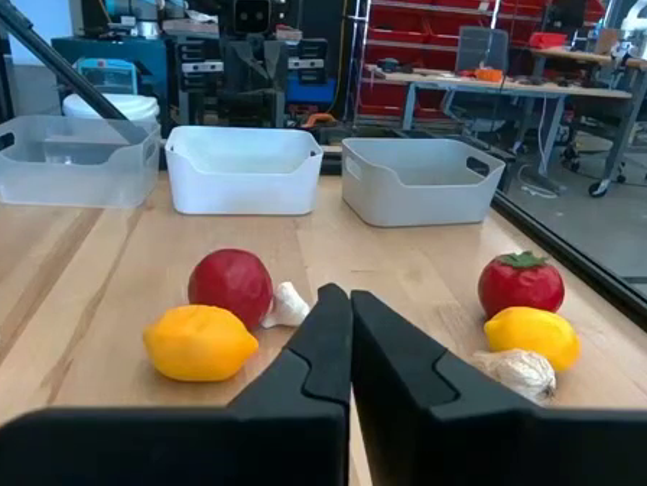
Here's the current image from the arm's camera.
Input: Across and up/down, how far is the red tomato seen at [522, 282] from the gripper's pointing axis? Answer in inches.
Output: 6.7 to the right; 5.0 down
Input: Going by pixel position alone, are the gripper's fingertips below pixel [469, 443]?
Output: no
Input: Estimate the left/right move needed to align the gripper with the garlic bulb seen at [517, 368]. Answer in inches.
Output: 5.1 to the right
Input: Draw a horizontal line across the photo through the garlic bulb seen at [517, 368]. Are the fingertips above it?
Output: yes
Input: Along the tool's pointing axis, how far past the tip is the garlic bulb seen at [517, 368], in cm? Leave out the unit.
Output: 16.4
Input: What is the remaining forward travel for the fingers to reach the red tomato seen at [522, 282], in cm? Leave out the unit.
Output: 25.5
